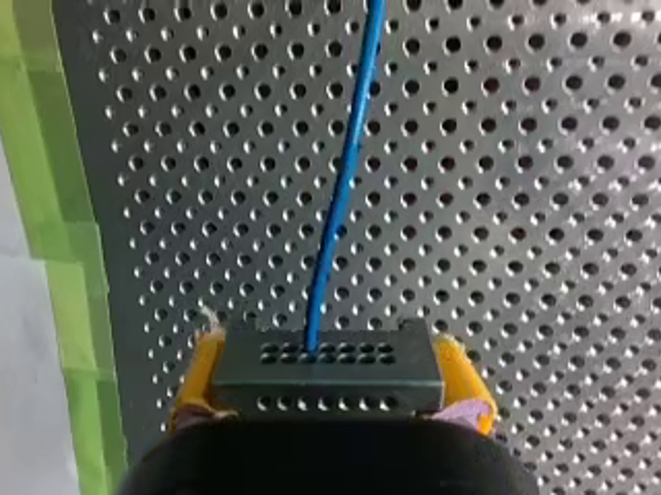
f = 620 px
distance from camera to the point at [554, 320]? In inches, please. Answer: 14.5 inches.
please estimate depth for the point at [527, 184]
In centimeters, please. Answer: Its depth is about 34.1 centimeters.
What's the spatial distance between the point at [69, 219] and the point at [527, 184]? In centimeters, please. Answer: approx 27.5 centimeters
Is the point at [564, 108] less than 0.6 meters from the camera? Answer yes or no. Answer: yes
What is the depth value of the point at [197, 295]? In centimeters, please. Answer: 39.6 centimeters or so.
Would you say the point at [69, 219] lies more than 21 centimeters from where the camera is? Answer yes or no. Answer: yes
